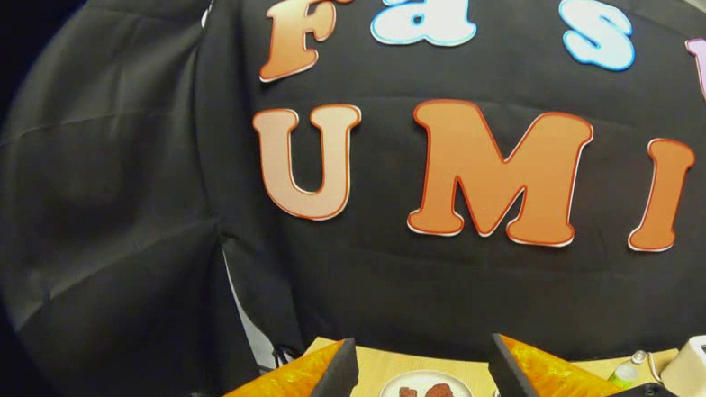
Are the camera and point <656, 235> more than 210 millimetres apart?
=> Yep
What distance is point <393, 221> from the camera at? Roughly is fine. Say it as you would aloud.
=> Six hundred twenty-four millimetres
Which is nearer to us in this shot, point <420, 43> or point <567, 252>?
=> Point <567, 252>
